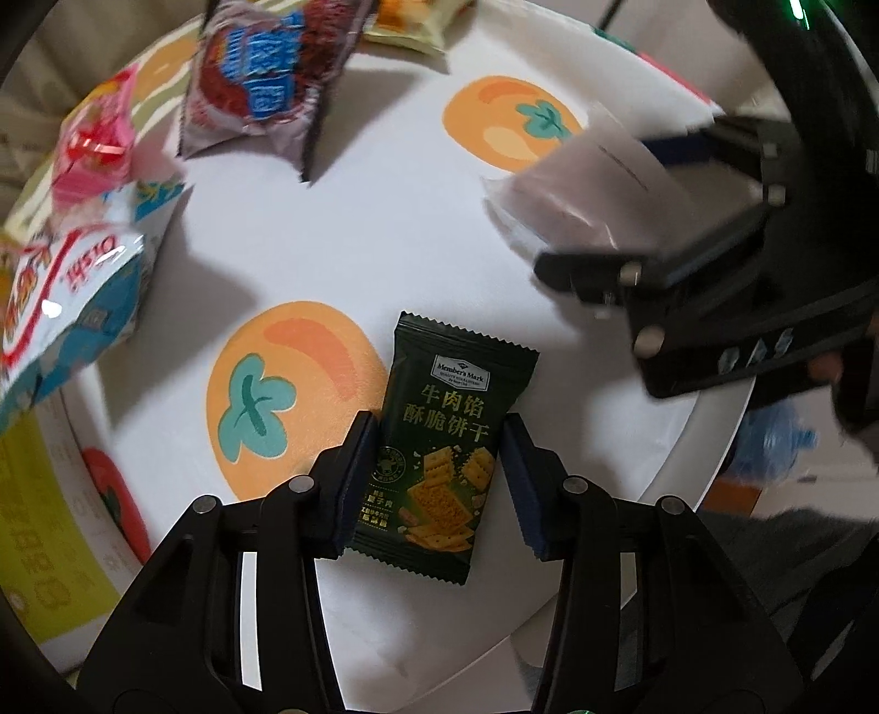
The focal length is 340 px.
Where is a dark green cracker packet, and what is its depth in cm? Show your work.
Location: (453, 383)
Opposite edges: (381, 431), (493, 467)
Apparent size = √((493 − 381)² + (467 − 431)²) = 118 px
Real size ≈ 4.2 cm
Depth = focal length × real size / apparent size = 340 × 4.2 / 118 = 12.1 cm
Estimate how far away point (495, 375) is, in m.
0.119
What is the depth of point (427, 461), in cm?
11.5
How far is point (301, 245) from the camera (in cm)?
14.1
